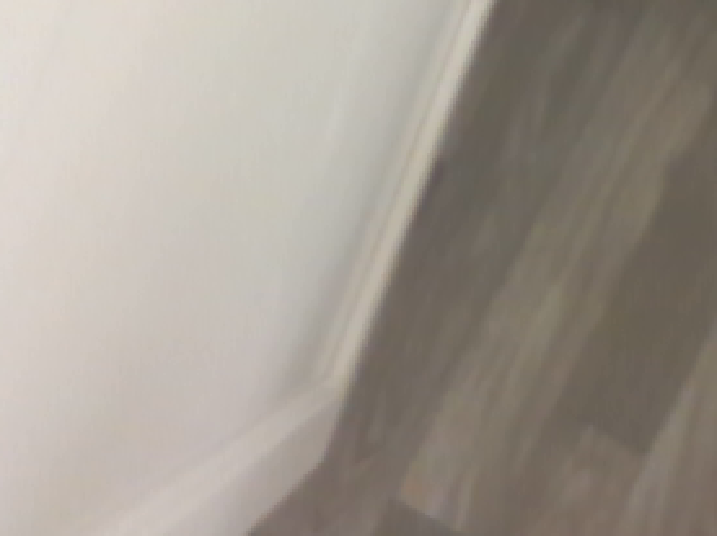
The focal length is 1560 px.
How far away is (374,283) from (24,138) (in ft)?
1.982

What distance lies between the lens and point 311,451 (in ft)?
2.758

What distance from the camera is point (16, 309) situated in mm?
281

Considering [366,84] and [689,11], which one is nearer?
[366,84]

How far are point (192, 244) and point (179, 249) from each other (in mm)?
15

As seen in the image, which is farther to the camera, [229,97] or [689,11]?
[689,11]

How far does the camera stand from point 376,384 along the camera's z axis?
0.983 metres

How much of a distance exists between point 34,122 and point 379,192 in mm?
537

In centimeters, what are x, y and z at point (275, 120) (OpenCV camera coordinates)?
(-2.4, -4.3, 45.6)

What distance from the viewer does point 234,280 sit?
0.488 meters

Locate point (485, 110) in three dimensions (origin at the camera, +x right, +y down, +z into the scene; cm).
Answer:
(7.8, -9.8, 96.8)

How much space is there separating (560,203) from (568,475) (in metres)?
0.167

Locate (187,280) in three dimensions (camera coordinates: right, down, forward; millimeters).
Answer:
(-44, 3, 419)

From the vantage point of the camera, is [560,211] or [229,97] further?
[560,211]

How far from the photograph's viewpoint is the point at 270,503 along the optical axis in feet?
2.453

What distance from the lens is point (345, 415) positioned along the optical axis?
986 millimetres

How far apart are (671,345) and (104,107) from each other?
0.717 m

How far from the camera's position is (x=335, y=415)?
0.898 m

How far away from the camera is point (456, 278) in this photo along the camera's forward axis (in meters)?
0.975

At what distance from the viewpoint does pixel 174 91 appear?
33.2cm

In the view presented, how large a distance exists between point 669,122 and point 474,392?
20.5 cm

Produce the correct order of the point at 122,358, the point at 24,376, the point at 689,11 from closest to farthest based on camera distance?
the point at 24,376 < the point at 122,358 < the point at 689,11

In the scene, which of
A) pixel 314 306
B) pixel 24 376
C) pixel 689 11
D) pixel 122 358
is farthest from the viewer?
pixel 689 11
